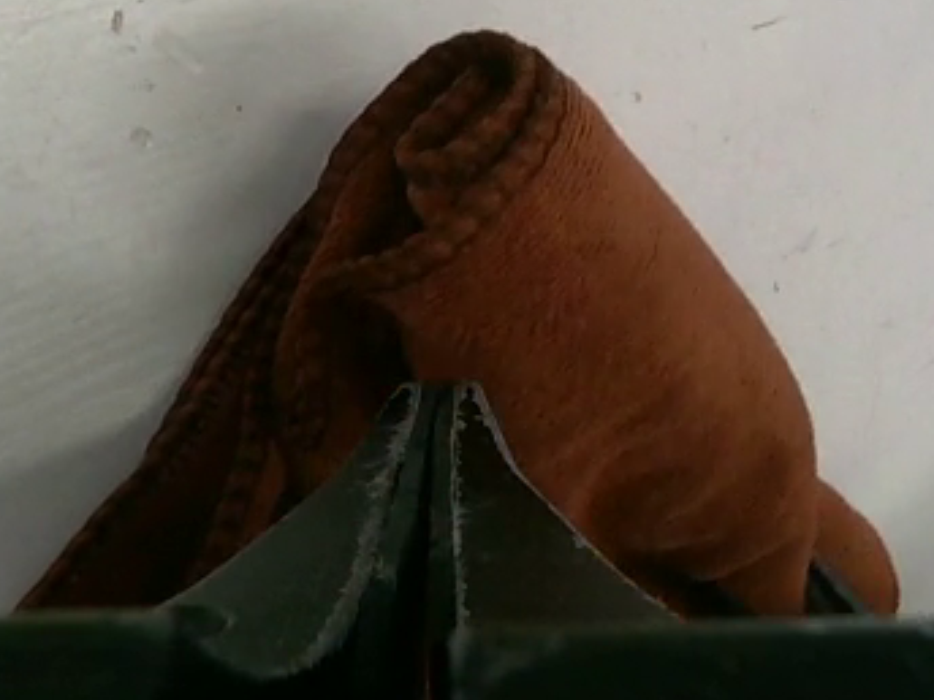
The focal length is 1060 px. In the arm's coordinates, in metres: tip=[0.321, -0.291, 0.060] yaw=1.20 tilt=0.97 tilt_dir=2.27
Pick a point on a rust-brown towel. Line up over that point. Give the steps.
Rust-brown towel: at (487, 240)
Where the gripper would land: (375, 375)
Gap right in the image: about 0.006 m
Gap up in the image: about 0.021 m
Image right, in the arm's axes = (cos(yaw), sin(yaw)) = (cos(1.20), sin(1.20)) = (0.362, 0.932)
Image up, in the arm's axes = (-sin(yaw), cos(yaw)) = (-0.932, 0.362)
Move = gap right * image right + gap up * image up = 0.006 * (0.362, 0.932) + 0.021 * (-0.932, 0.362) = (-0.017, 0.013) m
Goal = tip + move = (0.321, -0.291) + (-0.017, 0.013) = (0.304, -0.278) m
Distance to move = sqrt((-0.017)^2 + 0.013^2) = 0.021 m
Lined up before moving (within 0.02 m)? 0.021 >= 0.02, so no
